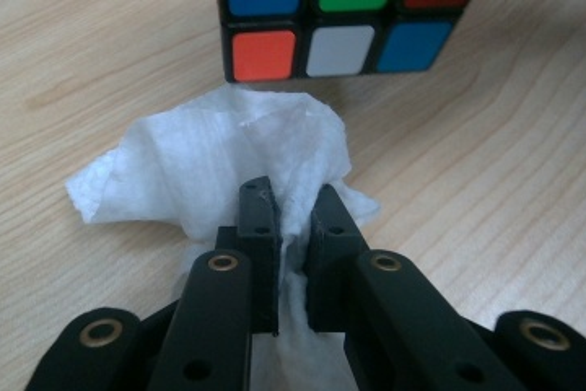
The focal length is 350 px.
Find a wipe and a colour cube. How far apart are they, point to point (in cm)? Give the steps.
Wipe: pixel (204, 168), depth ≈ 8.6 cm
Colour cube: pixel (290, 38), depth ≈ 8.6 cm
Offset in the image plane ≈ 3.8 cm
Depth offset = 8.6 - 8.6 = 0.0 cm
Straight-line distance = √(offset in the image plane² + depth offset²) = √(3.8² + 0.0²) = 3.8 cm
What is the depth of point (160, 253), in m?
0.110
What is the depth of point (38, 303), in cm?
10.4
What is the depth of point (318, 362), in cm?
8.1
